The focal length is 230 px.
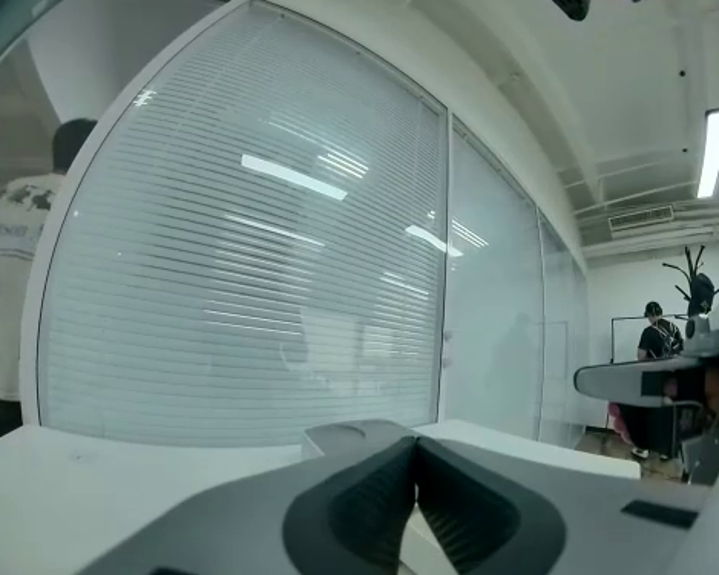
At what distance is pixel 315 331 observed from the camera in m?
0.572

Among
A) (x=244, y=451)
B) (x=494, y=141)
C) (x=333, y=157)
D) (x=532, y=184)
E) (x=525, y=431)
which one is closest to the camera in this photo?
(x=244, y=451)

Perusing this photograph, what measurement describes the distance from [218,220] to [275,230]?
0.134 metres

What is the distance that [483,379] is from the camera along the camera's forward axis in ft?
2.734

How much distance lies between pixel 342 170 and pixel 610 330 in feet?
11.725

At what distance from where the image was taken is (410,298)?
2.384ft

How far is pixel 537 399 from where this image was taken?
1080 mm

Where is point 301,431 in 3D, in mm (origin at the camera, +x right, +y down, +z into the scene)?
(-154, 339, 499)

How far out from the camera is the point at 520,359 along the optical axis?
101.9 cm

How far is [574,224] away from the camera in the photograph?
2.282 meters

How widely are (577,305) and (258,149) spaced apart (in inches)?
116.84

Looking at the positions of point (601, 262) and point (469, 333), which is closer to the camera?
point (469, 333)

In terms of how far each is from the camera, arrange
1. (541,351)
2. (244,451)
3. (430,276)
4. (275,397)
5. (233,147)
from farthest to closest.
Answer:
(541,351), (430,276), (233,147), (275,397), (244,451)

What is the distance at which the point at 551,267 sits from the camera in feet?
4.916

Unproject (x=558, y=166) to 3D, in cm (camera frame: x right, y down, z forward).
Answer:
(235.2, -163.6, 210.1)

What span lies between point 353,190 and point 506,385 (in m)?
1.090

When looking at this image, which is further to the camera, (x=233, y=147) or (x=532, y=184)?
(x=532, y=184)

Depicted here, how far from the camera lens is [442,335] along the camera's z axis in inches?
29.66

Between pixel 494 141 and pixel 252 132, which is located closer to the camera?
pixel 252 132

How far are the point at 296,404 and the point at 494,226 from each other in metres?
1.199

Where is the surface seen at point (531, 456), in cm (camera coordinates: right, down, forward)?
(40.4, 40.9, 37.0)

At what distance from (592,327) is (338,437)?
360.0 centimetres

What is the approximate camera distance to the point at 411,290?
0.737 metres
